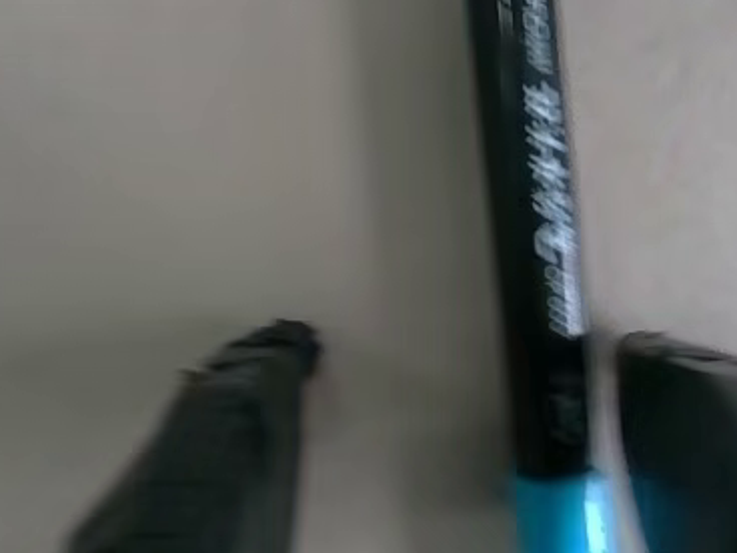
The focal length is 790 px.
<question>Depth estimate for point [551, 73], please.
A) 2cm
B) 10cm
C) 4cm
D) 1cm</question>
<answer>B</answer>
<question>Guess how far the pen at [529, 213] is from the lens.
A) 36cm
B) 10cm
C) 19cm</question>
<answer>B</answer>
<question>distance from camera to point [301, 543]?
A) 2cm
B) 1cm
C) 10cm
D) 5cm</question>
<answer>C</answer>
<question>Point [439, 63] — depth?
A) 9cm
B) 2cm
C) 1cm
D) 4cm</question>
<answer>A</answer>
